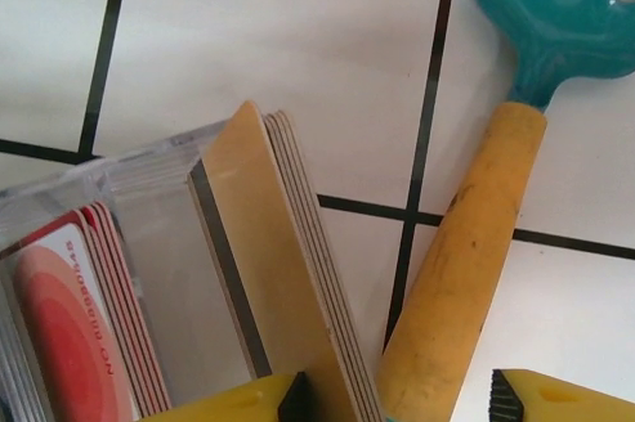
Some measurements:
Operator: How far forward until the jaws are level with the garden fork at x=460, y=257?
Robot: Approximately 56 mm
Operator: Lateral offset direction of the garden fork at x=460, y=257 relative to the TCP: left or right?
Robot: Right
